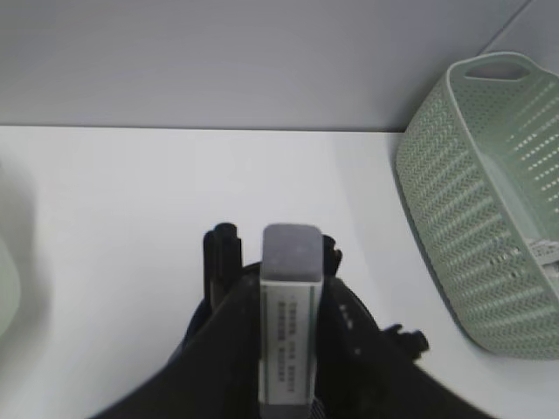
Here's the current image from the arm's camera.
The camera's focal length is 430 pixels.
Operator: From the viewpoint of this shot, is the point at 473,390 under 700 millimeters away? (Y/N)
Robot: Y
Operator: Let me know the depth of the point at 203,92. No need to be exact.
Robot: About 287 millimeters
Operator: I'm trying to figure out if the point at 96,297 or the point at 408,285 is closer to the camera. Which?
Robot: The point at 96,297
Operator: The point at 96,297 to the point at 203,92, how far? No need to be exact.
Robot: About 143 millimeters
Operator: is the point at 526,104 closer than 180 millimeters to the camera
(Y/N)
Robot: N
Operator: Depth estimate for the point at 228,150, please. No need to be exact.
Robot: About 316 millimeters
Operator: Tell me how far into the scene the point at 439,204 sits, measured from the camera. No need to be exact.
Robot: About 304 millimeters
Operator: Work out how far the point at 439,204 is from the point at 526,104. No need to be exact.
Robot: About 144 millimeters
